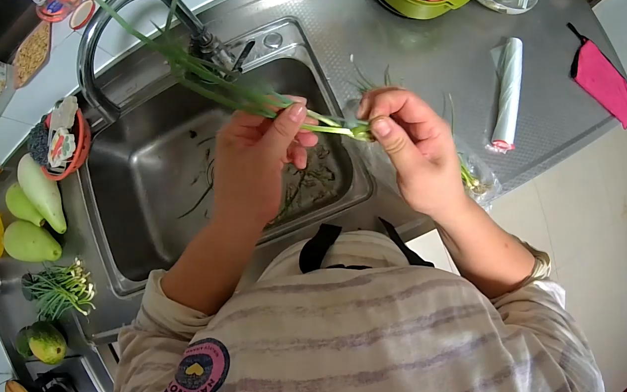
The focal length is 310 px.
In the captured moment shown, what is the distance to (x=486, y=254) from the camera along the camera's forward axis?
269mm

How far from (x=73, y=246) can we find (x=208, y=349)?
64.9 cm

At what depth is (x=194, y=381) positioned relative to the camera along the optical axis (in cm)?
18.8

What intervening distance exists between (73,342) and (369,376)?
87.3 centimetres

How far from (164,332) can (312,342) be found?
172 millimetres

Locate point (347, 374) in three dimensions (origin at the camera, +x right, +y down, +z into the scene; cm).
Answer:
(2.3, 12.3, 18.6)

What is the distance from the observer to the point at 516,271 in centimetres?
27.6

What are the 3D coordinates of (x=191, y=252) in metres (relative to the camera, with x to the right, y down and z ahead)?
(-0.114, 0.053, 0.268)

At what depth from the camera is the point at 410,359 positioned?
0.190 metres

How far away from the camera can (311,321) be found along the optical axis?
0.748 ft

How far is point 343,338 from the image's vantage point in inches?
8.35

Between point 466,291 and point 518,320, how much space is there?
7.4 centimetres

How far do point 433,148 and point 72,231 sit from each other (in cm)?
81.5

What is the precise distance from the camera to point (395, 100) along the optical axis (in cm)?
22.0

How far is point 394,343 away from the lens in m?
0.203

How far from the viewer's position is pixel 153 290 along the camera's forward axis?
0.282 meters

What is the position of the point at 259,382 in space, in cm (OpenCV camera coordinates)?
(-3.8, 12.8, 18.1)
